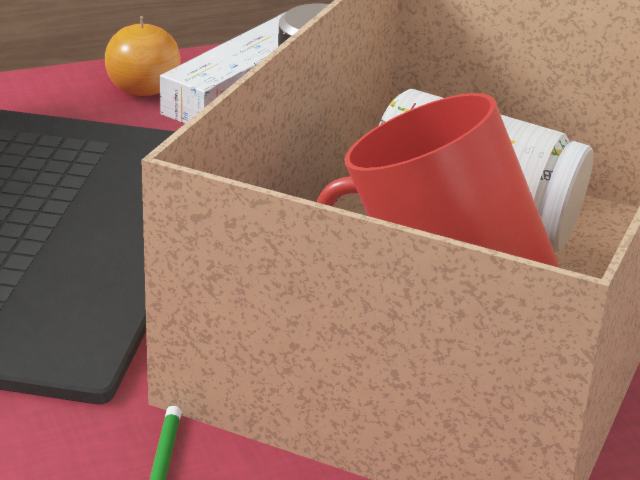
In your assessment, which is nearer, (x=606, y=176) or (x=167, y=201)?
(x=167, y=201)

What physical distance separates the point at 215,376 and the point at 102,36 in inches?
27.95

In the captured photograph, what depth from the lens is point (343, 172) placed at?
105.8 cm

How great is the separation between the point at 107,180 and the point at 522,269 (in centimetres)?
45.1

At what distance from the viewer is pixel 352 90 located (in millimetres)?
1029

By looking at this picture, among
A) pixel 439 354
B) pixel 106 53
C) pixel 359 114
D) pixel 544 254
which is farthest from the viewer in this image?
pixel 106 53

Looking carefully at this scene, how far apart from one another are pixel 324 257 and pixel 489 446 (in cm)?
13.6

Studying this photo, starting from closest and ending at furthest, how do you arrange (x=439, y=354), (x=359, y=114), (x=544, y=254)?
(x=439, y=354) < (x=544, y=254) < (x=359, y=114)

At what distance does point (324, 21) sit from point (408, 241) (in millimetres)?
278

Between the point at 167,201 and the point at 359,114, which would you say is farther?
the point at 359,114

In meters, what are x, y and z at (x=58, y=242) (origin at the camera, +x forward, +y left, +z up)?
(0.977, 0.183, -0.002)

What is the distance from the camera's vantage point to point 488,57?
3.488 ft

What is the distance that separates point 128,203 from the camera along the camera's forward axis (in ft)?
3.366

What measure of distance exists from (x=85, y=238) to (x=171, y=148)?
0.740ft

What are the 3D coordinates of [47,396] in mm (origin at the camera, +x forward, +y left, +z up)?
(848, 166, -95)

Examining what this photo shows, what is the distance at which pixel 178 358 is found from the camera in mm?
820

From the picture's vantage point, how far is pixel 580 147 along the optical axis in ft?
2.915

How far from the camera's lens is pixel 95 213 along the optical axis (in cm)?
101.2

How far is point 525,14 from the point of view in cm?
103.4

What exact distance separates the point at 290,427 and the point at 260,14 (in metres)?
0.777

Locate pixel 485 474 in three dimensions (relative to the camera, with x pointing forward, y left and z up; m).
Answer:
(0.763, -0.091, -0.128)

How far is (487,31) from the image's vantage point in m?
1.053
